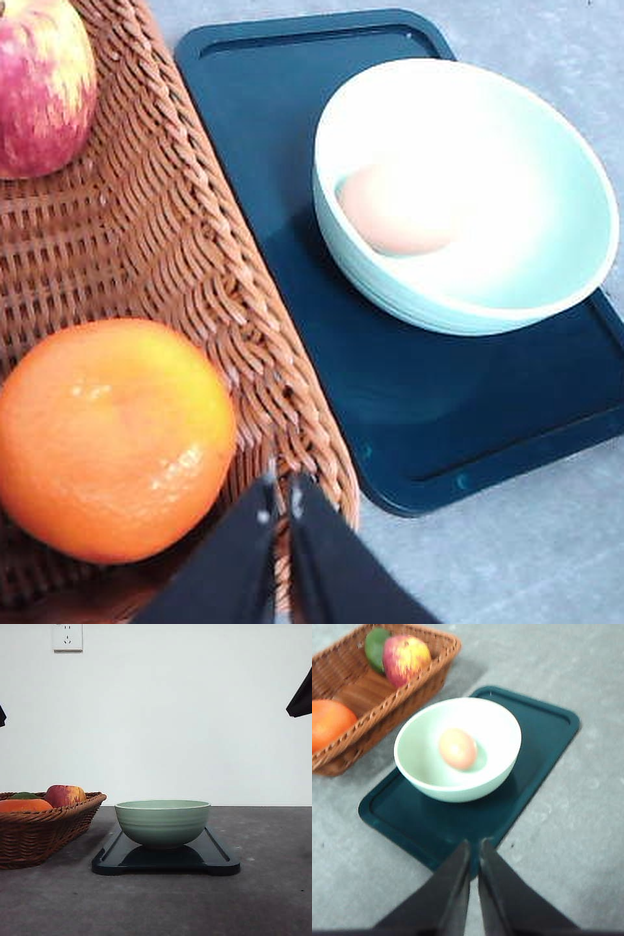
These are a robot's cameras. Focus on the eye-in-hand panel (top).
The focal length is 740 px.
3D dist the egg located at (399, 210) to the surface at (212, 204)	0.097m
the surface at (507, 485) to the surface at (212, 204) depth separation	0.051m
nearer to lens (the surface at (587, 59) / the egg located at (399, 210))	the egg located at (399, 210)
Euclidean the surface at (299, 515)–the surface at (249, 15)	0.370m
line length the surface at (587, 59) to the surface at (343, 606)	0.483m
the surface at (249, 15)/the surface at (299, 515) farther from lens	the surface at (249, 15)
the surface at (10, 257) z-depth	0.295m
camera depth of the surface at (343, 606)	0.083m
